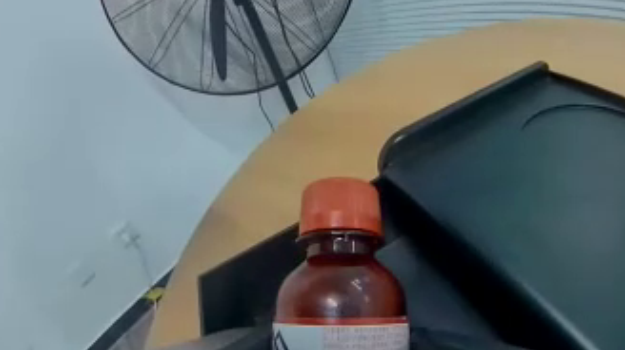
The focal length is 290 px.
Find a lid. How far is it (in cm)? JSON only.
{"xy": [336, 202], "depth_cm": 10.0}
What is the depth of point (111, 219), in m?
0.958
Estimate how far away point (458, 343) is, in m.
0.075
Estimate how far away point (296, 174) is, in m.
0.290
